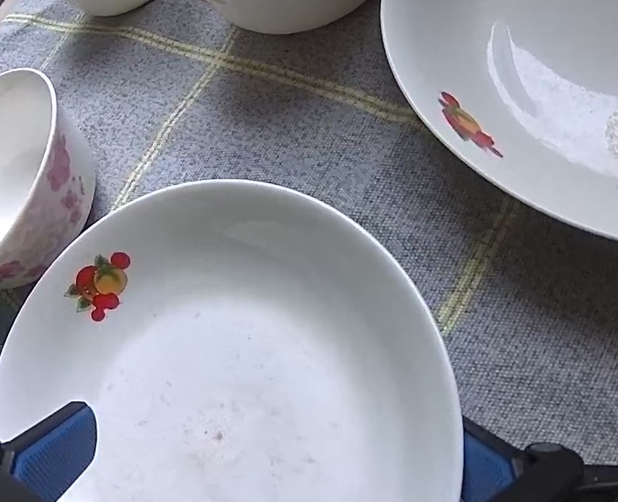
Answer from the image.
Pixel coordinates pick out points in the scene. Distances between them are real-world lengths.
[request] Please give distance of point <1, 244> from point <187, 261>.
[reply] about 7.5 cm
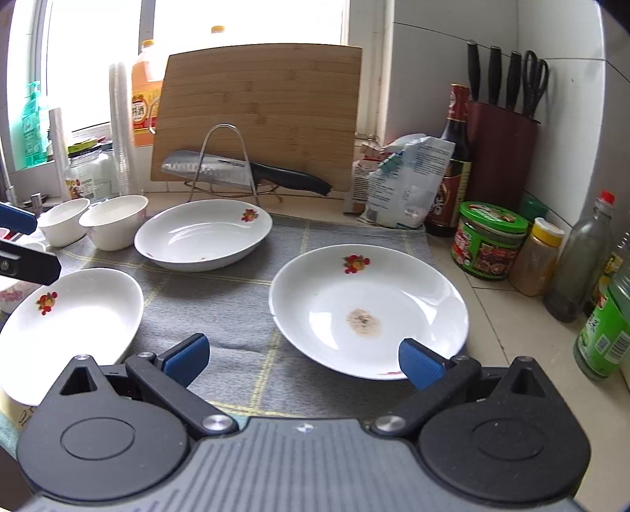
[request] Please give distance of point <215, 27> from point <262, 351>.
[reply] about 58.7 cm
